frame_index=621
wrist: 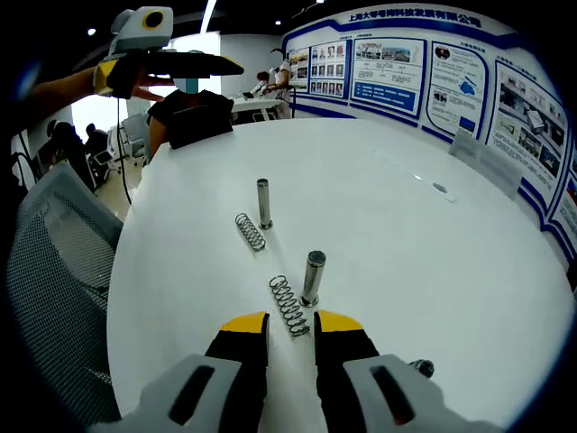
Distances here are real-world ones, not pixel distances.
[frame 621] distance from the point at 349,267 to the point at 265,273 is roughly 8.0 cm
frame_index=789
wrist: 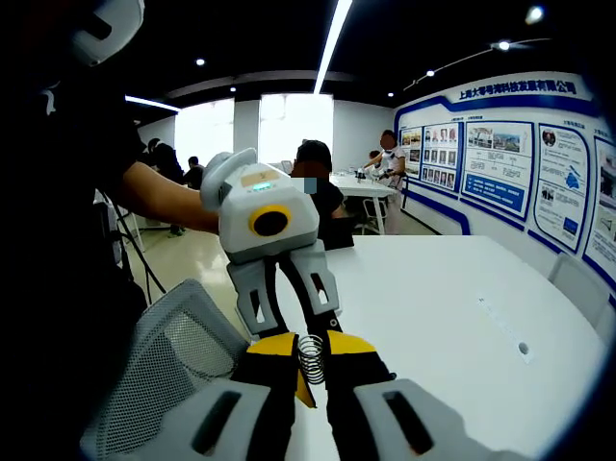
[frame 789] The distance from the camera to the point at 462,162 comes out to 213.3 cm.
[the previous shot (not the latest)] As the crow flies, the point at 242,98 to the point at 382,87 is 218.5 cm.
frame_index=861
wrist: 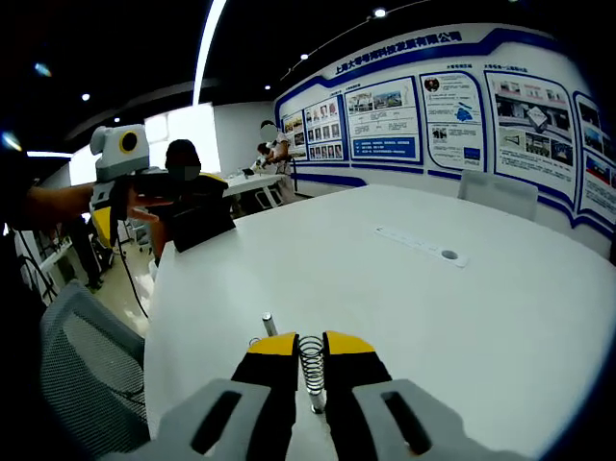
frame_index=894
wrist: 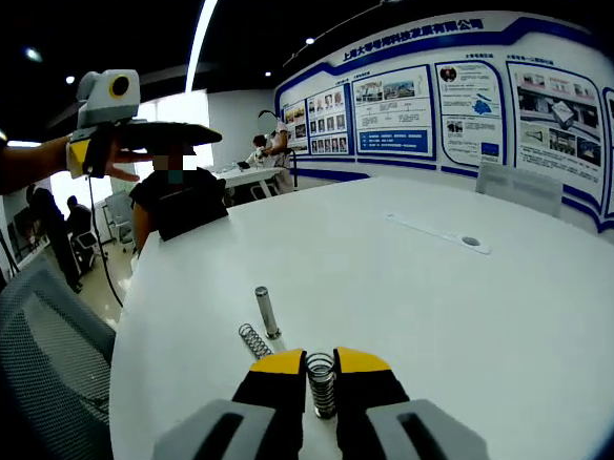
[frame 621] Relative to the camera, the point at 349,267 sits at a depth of 17.5 cm.
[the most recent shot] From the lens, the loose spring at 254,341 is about 19.1 cm away.
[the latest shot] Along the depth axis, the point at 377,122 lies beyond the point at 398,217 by 187.9 cm.
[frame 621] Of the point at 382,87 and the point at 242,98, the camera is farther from the point at 242,98.
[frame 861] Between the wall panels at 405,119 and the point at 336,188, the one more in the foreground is the wall panels at 405,119.
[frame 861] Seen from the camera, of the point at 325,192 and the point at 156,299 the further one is the point at 325,192.
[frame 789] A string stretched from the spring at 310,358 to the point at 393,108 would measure 547.7 cm.
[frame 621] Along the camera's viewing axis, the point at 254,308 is 14.1 cm out.
